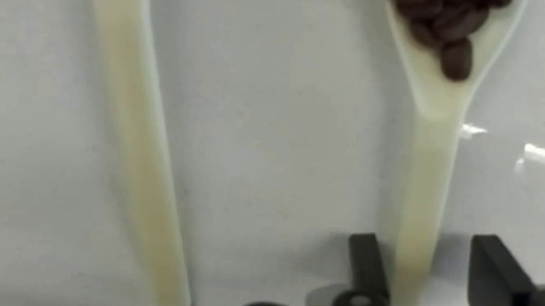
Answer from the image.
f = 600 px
Prompt: Distance of the surface at x=412, y=243 from the lens? Tell me briefly.
Response: Around 16.9 centimetres.

Prompt: what is distance between the surface at x=368, y=159 and the surface at x=202, y=43
Tell me briefly.
Response: That's roughly 5.4 centimetres.

Prompt: What distance separates the surface at x=480, y=128 from the surface at x=412, y=243? Tell me briefly.
Response: Estimated: 3.7 centimetres.

Prompt: What's the camera depth reading for the surface at x=480, y=128? Tell me briefly.
Response: 16.2 centimetres from the camera.

